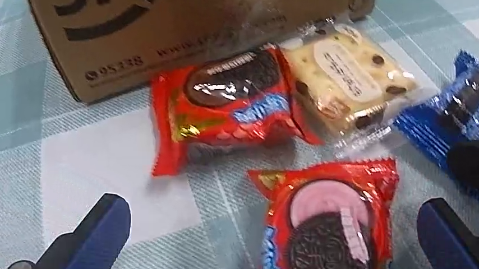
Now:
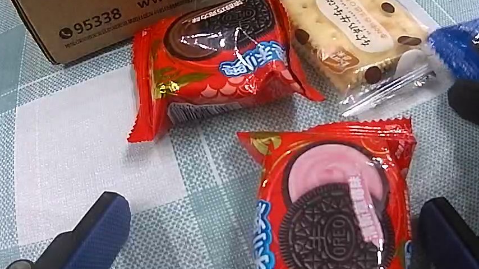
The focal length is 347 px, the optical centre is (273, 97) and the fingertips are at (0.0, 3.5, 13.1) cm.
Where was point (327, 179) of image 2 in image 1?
[323, 209]
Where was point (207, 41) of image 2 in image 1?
[221, 92]
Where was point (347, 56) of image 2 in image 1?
[340, 106]
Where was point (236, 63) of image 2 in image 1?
[246, 111]
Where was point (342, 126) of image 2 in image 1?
[336, 165]
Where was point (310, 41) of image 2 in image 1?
[309, 92]
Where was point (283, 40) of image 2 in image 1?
[286, 91]
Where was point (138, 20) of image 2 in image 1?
[156, 67]
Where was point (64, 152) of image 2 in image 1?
[90, 182]
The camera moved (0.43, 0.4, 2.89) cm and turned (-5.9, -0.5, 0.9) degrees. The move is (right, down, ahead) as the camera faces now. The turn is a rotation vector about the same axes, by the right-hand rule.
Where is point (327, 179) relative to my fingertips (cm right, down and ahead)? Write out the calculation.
Match in image 1: (323, 209)
Lens distortion: small
With the camera's turn undone = (323, 209) rotated by (5.9, 0.5, -0.9) degrees = (326, 170)
Shift in y = 170 − 179 = -9 px, too small to triangulate
Depth by eye ≈ 12.1 cm
Right of the camera = (x − centre x) × depth ÷ focal length = (327 − 273) × 12.1 ÷ 347 = 1.9 cm
Down from the camera = (y − centre y) × depth ÷ focal length = (179 − 97) × 12.1 ÷ 347 = 2.9 cm
From the fingertips = (right, down, depth) − fingertips = (1.9, 2.9, 12.1) − (0.0, 3.5, 13.1) = (1.9, -0.6, -1.0) cm
Between the fingers? yes
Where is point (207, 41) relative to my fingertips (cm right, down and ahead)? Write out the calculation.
Match in image 1: (221, 92)
Lens distortion: too large to triangulate
Depth by eye ≈ 16.1 cm
Right of the camera = (x − centre x) × depth ÷ focal length = (207 − 273) × 16.1 ÷ 347 = -3.1 cm
Down from the camera = (y − centre y) × depth ÷ focal length = (41 − 97) × 16.1 ÷ 347 = -2.6 cm
From the fingertips = (right, down, depth) − fingertips = (-3.1, -2.6, 16.1) − (0.0, 3.5, 13.1) = (-3.1, -6.1, 3.0) cm
Between the fingers? no
